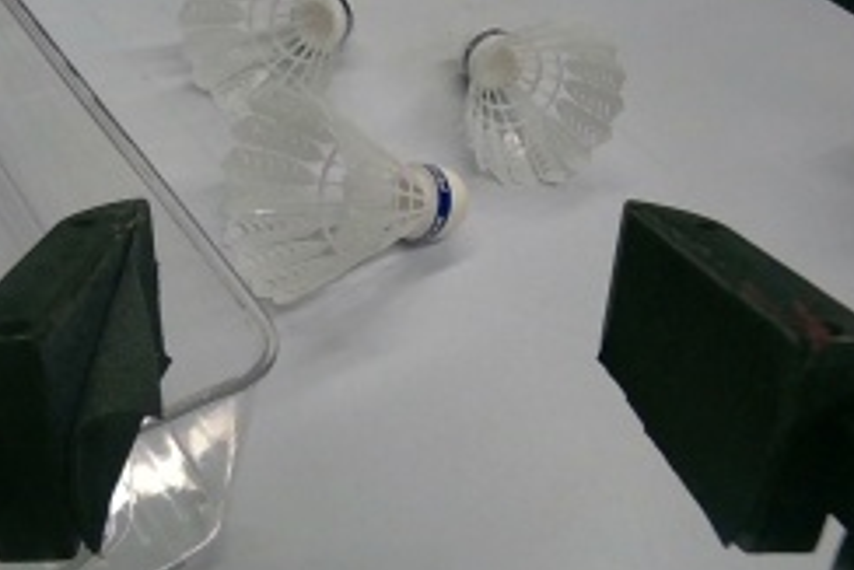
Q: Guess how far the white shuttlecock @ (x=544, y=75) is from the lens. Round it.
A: The white shuttlecock @ (x=544, y=75) appears at a camera distance of 30 cm.
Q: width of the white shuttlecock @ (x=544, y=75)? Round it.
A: The white shuttlecock @ (x=544, y=75) has a width of 6 cm.
